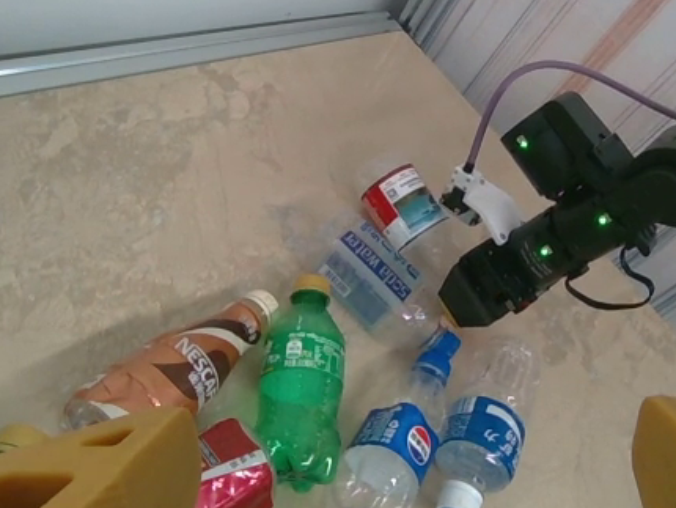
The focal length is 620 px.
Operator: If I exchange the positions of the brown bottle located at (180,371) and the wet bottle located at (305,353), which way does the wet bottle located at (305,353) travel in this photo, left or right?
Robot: left
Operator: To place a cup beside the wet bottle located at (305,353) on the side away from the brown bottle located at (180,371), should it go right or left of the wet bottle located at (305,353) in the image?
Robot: right
